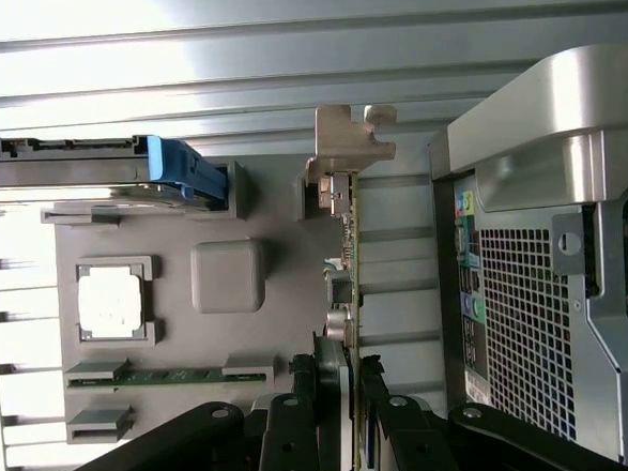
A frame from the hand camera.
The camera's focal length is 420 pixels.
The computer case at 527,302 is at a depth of 21.0 centimeters.
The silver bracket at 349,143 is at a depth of 13.6 centimeters.
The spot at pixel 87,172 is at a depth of 16.1 centimeters.
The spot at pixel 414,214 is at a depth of 31.8 centimeters.
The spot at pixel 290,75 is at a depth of 31.6 centimeters.
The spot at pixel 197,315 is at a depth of 31.1 centimeters.
